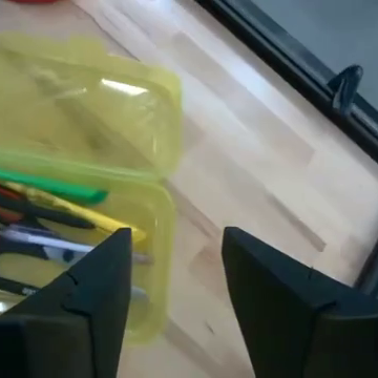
Looking down the gripper's axis, the fingertips are behind the green pen at pixel (29, 182) by 20.2 cm.
The horizontal offset in the image from the tool tip to the green pen at pixel (29, 182) is 12.5 cm left.
